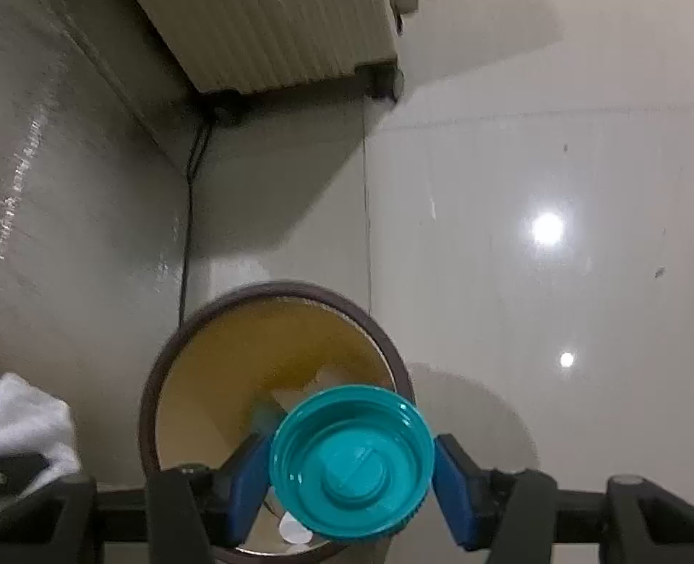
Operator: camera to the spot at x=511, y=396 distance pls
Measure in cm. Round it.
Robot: 63 cm.
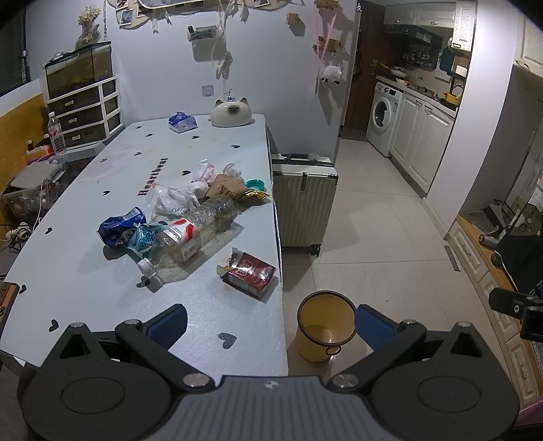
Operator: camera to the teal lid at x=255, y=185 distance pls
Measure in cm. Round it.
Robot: 64 cm.
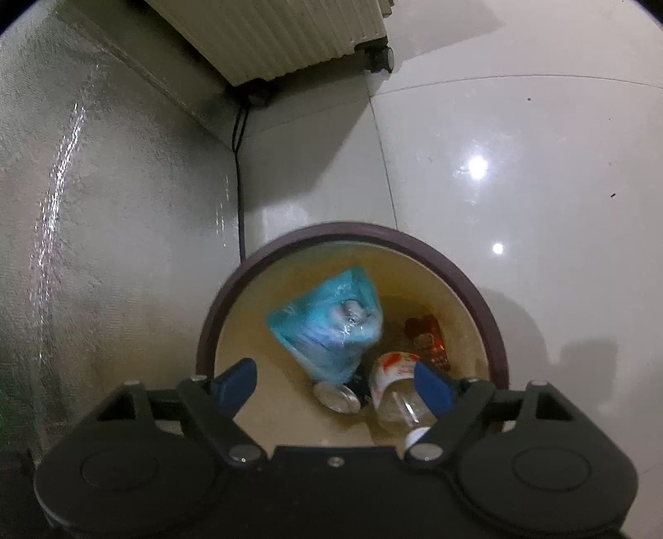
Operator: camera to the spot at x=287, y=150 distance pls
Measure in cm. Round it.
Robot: 56 cm.
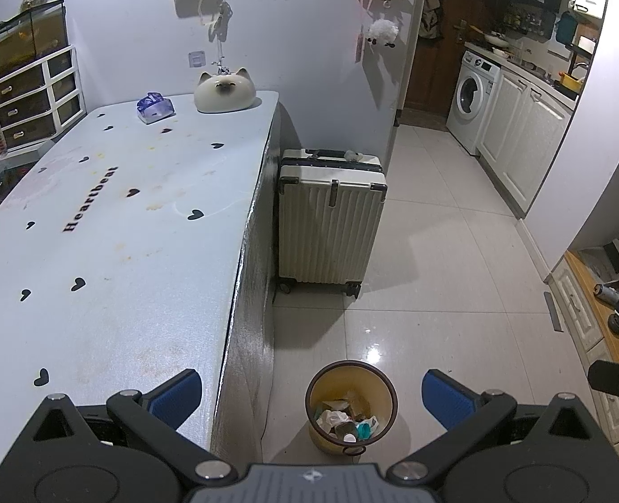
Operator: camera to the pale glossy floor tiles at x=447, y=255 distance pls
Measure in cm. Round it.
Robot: 161 cm.
